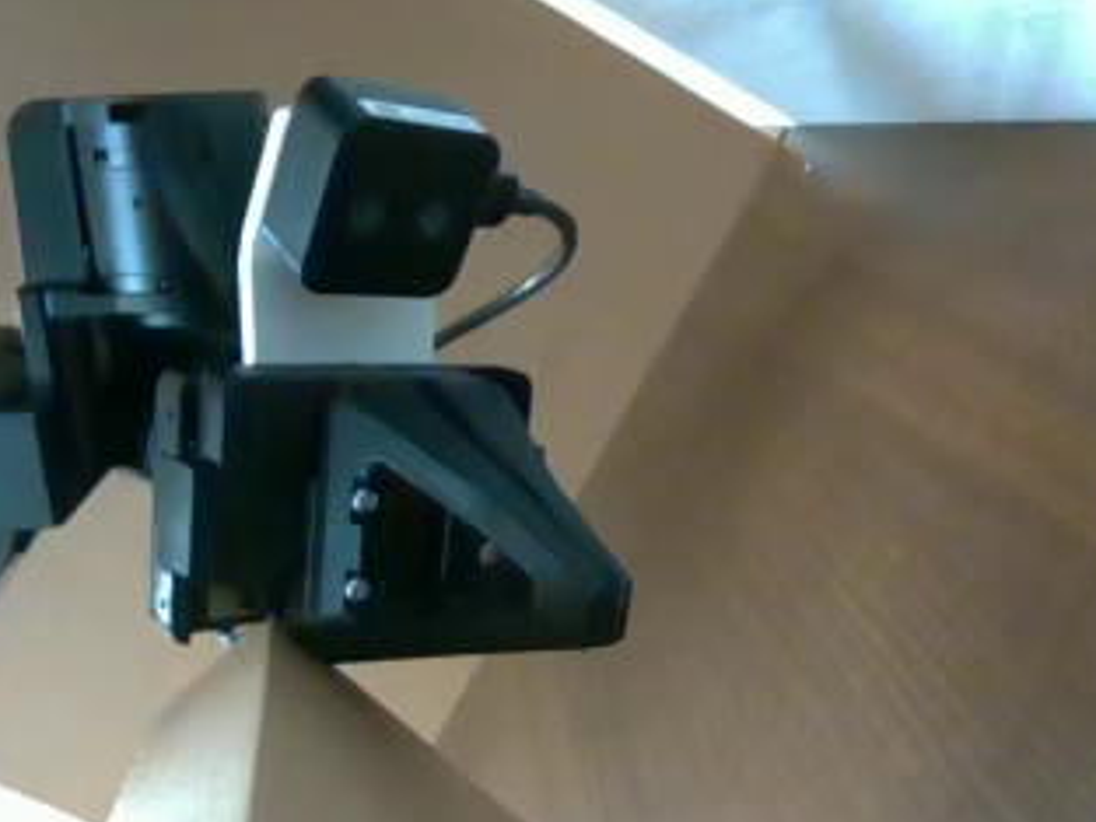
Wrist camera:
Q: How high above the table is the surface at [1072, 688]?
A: 0 mm
